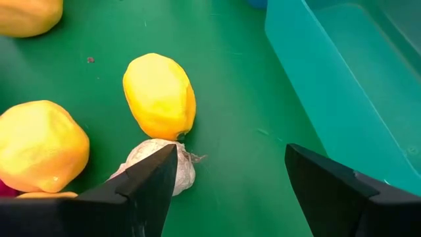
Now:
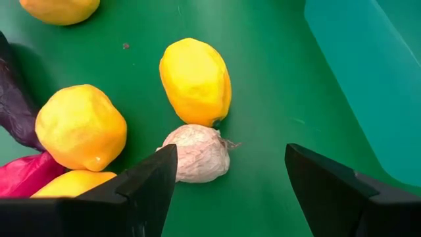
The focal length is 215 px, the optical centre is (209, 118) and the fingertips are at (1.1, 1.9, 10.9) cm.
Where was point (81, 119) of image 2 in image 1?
[37, 137]
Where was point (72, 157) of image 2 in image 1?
[25, 178]
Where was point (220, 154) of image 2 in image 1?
[184, 167]
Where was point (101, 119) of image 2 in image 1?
[60, 136]
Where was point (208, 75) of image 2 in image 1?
[170, 90]
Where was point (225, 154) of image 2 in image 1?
[189, 167]
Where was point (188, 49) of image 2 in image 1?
[150, 64]
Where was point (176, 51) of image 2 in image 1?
[138, 66]
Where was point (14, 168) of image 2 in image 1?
out of view
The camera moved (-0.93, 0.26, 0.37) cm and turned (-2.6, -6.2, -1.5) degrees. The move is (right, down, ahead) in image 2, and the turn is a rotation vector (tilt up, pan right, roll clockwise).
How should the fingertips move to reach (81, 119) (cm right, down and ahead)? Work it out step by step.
Match in image 1: (37, 137)
Lens distortion: small
Without the rotation = (37, 137) rotated by (2.6, 6.2, 1.5) degrees = (72, 122)
Disparity in x = 72 - 81 = -9 px, too small to triangulate
Depth by eye: about 14.2 cm
Right of the camera = (x - centre x) * depth / focal length = (81 - 209) * 14.2 / 215 = -8.5 cm
Down from the camera = (y - centre y) * depth / focal length = (119 - 118) * 14.2 / 215 = 0.1 cm
From the fingertips = (right, down, depth) - fingertips = (-8.5, 0.1, 14.2) - (1.1, 1.9, 10.9) = (-9.6, -1.8, 3.3) cm
If I closed now, would that point be between the fingertips? no
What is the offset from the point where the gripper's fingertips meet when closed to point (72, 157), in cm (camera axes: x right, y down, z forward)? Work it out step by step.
Match in image 1: (25, 178)
Lens distortion: small
Without the rotation = (25, 178) rotated by (2.6, 6.2, 1.5) degrees = (62, 159)
Disparity in x = 62 - 72 = -10 px
Pixels from centre = 62 - 209 = -147 px
Depth = (focal length * move right - pixels from centre * move ahead) / disparity = (215 * (-0.93) - (-147) * 0.37) / (-10) = (-199.95 - (-54.39)) / (-10) = -145.56 / (-10) = 14.6 cm
Right of the camera = (x - centre x) * depth / focal length = (72 - 209) * 14.6 / 215 = -9.3 cm
Down from the camera = (y - centre y) * depth / focal length = (157 - 118) * 14.6 / 215 = 2.6 cm
From the fingertips = (right, down, depth) - fingertips = (-9.3, 2.6, 14.6) - (1.1, 1.9, 10.9) = (-10.4, 0.7, 3.7) cm
If I closed now, would that point be between the fingertips? no
